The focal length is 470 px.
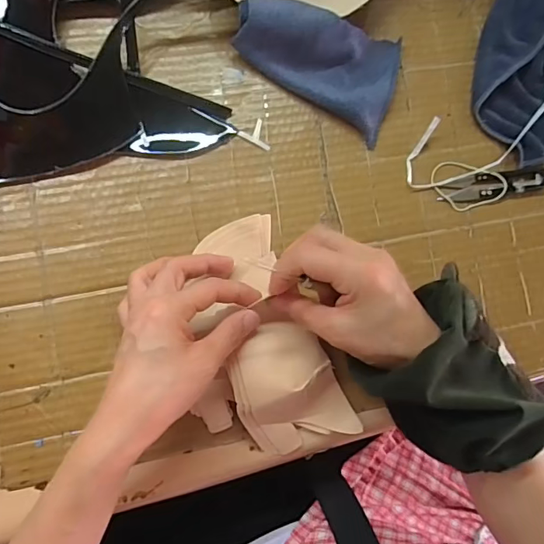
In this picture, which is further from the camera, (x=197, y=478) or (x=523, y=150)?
(x=523, y=150)

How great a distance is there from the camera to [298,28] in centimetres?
37.4

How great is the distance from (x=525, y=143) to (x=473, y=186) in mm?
63

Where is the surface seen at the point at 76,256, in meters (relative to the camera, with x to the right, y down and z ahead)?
(-0.153, -0.012, 0.369)

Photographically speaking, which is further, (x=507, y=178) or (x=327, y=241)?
(x=507, y=178)

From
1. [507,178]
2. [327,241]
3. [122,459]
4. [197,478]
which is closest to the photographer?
[122,459]

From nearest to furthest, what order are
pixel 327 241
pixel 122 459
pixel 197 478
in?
pixel 122 459, pixel 327 241, pixel 197 478

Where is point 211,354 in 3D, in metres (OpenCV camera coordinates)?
(-0.039, 0.053, 0.302)

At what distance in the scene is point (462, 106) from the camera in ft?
1.383

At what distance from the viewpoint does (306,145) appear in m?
0.400

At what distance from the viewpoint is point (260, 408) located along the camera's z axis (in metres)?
0.341

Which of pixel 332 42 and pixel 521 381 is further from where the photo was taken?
pixel 332 42

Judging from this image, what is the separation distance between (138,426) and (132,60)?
11.11 inches

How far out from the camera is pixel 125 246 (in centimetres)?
37.5

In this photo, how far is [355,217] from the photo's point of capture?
399mm

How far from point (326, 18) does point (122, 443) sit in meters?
0.344

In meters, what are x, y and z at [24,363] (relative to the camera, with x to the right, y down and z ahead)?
(-0.186, 0.069, 0.353)

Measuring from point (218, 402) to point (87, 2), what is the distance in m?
0.340

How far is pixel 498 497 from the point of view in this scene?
341mm

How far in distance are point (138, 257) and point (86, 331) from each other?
0.070 meters

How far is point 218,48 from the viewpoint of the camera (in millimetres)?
403

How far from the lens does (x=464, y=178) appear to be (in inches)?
16.13

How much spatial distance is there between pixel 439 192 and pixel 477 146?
5.8 centimetres
